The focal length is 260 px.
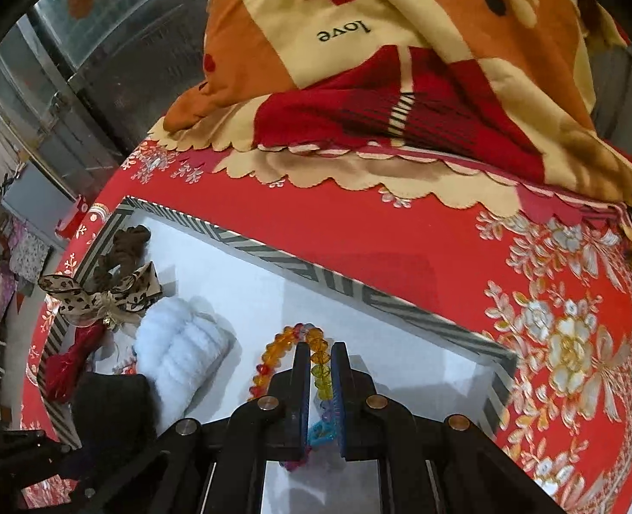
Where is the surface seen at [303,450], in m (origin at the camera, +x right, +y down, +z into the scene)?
(-0.003, 0.054, 0.060)

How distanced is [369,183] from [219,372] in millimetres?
170

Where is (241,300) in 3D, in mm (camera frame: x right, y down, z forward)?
(-49, 28, 166)

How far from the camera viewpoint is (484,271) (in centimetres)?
14.7

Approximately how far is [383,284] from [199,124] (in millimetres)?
301

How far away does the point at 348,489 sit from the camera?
98 millimetres

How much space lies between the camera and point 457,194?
0.18 meters

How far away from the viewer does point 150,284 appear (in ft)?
0.54

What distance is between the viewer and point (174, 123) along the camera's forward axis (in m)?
0.31

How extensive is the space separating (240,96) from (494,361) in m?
0.34

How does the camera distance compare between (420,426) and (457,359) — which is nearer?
(420,426)

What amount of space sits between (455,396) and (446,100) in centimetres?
24.9

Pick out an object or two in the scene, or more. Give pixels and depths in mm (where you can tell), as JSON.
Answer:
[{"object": "folded blanket", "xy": [398, 64], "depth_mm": 207}, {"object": "tray", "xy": [354, 292], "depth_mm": 128}, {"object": "black band", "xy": [114, 403]}]

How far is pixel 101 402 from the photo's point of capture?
87mm

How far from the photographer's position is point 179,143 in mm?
302

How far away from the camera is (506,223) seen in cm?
15.9

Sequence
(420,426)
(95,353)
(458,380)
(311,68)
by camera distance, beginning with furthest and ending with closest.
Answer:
(311,68), (95,353), (458,380), (420,426)

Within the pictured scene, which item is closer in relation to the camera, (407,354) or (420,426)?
(420,426)
